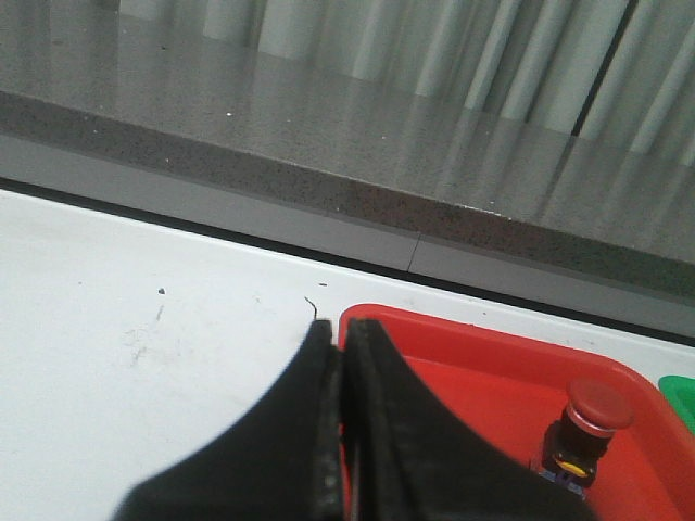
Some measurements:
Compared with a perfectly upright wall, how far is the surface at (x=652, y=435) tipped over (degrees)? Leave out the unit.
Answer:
24
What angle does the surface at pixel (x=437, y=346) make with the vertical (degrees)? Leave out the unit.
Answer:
13
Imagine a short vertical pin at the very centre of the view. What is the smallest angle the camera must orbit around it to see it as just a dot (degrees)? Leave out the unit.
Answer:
63
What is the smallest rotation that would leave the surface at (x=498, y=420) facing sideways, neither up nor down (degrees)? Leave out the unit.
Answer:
87
